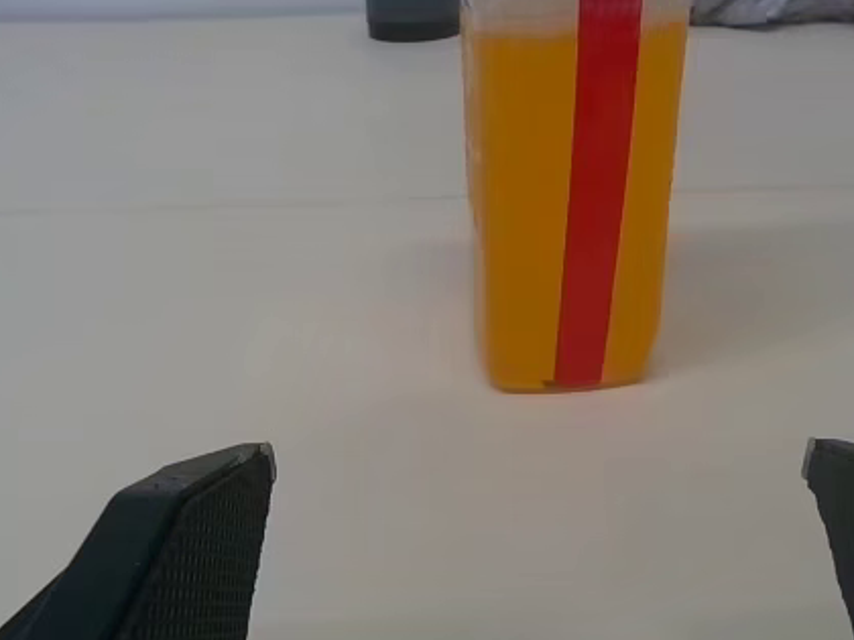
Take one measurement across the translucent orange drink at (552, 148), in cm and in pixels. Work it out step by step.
Actual size ≈ 4.5 cm
Edges: (466, 144), (673, 154)
Size in pixels = √((673 − 466)² + (154 − 144)²) = 207 px
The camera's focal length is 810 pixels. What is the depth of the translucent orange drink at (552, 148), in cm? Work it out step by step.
Distance from the camera = focal length × actual size / size in pixels = 810 × 4.5 / 207 = 17.6 cm
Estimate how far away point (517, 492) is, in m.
0.17
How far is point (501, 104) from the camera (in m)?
0.17
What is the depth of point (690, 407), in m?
0.19
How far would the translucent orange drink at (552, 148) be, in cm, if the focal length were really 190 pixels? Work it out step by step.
Distance from the camera = focal length × actual size / size in pixels = 190 × 4.5 / 207 = 4.1 cm
